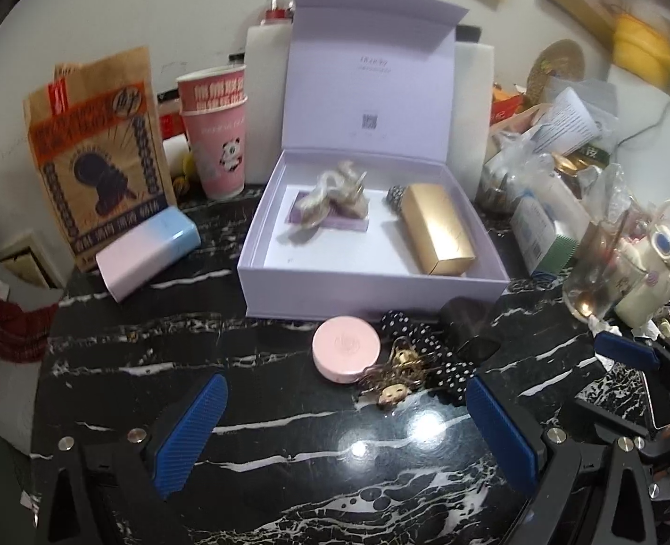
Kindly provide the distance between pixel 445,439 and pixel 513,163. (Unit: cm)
Approximately 34.3 cm.

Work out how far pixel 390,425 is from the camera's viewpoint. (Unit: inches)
Approximately 7.4 in.

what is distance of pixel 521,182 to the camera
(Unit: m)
Approximately 0.323 m.

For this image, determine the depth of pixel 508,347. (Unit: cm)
Approximately 23.6 cm.

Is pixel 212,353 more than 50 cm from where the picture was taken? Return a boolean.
False

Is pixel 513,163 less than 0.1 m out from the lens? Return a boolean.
False

